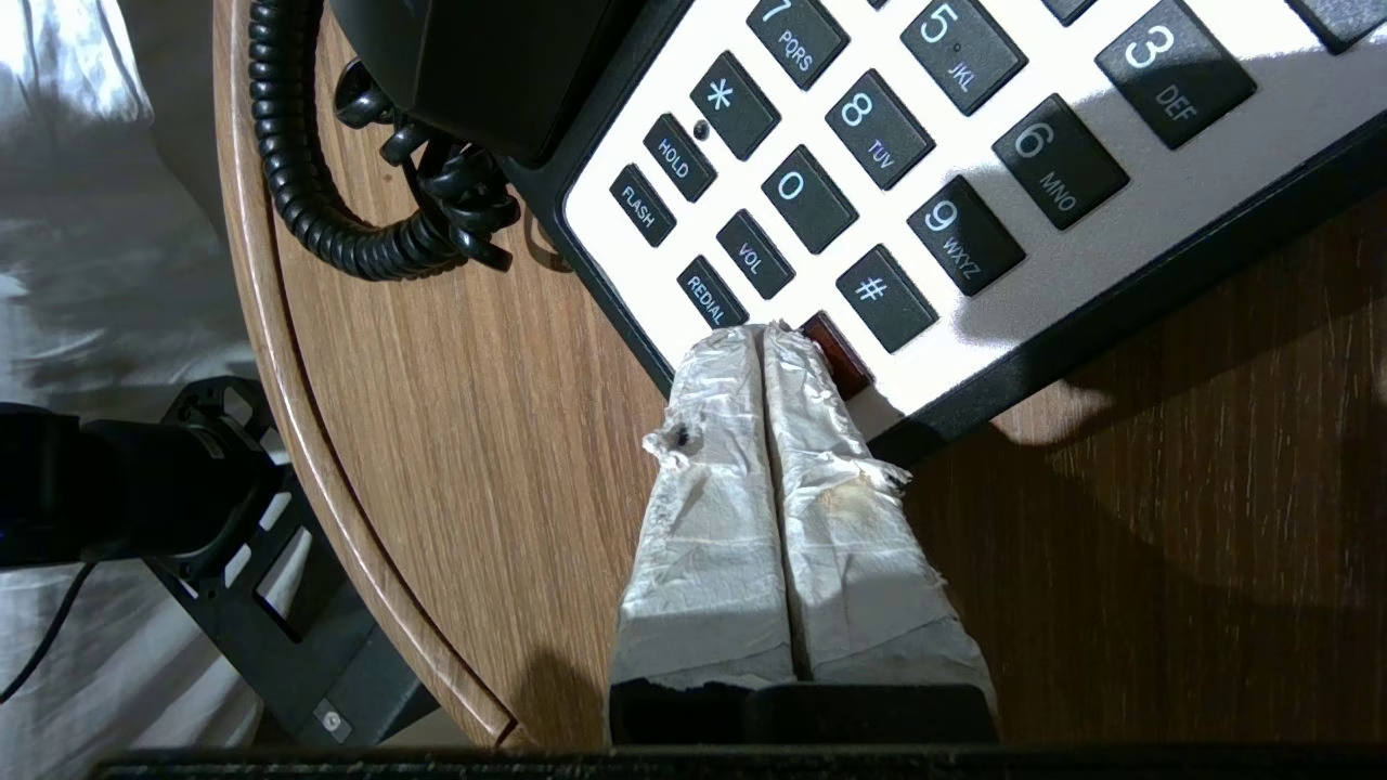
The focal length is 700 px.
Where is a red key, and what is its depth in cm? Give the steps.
Position in the image: (840, 351)
Opposite edges: (812, 317), (861, 392)
Span in pixels = √((861 - 812)² + (392 - 317)²) = 90 px
Actual span ≈ 1.5 cm
Depth = focal length · actual span / span in pixels = 700 · 1.5 / 90 = 11.7 cm
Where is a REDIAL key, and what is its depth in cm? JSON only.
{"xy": [710, 295], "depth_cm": 13.2}
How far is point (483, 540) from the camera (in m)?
0.236
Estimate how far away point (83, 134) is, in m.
0.372
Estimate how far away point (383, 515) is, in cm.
26.2
